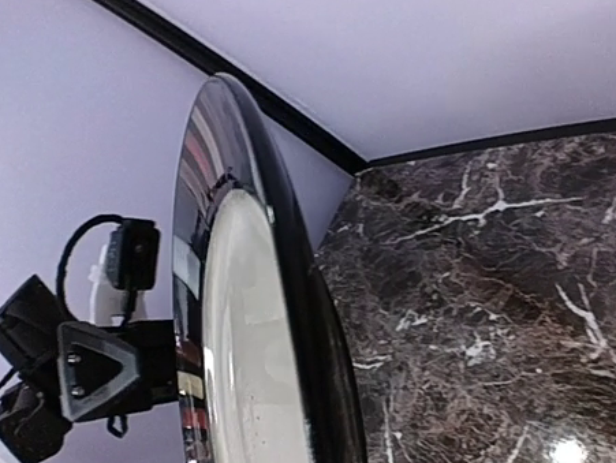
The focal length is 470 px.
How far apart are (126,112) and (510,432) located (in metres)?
0.67

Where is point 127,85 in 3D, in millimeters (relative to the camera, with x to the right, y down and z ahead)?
(-286, -233, 684)

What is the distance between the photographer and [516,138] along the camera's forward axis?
19.55 inches

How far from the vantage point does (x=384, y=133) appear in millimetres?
715

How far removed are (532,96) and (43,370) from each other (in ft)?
1.82

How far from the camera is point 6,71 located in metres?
0.60

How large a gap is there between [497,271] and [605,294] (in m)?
0.12

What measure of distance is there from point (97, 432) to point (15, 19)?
663 mm

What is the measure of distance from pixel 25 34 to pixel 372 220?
2.036 ft

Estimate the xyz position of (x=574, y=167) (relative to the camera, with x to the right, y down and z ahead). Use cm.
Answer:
(25.7, -6.7, 40.2)

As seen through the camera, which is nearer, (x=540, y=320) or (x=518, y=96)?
(x=540, y=320)

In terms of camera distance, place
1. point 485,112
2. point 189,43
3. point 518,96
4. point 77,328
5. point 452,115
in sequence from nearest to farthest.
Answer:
point 77,328 → point 518,96 → point 485,112 → point 452,115 → point 189,43

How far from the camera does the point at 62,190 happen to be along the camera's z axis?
64.0 cm

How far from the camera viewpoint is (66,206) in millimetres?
642

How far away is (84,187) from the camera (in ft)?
2.15

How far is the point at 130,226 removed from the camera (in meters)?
0.33

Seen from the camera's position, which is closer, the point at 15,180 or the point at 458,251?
the point at 458,251

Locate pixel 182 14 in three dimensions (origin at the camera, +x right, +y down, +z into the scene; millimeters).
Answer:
(-195, -332, 651)

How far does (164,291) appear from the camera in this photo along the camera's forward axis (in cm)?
69.2

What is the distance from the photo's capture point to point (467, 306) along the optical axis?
431mm

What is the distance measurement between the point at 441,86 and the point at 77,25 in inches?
22.24

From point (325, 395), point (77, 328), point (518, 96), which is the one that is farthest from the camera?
point (518, 96)

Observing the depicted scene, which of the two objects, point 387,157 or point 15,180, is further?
point 387,157
